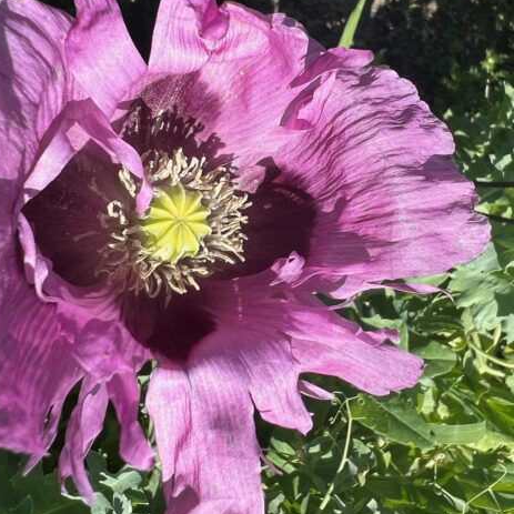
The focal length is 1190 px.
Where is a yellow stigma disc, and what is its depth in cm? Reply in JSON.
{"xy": [174, 223], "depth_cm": 25.1}
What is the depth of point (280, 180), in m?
0.262
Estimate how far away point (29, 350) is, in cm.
21.4
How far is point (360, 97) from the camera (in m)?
0.247
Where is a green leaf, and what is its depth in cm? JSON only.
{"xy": [413, 424], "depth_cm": 27.5}
